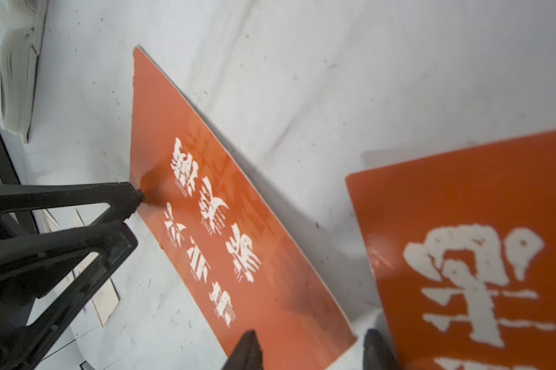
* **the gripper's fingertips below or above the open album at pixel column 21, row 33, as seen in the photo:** below
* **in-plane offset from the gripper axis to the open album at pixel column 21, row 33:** 199 millimeters left, 69 millimeters up
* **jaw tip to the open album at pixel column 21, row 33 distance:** 268 millimeters
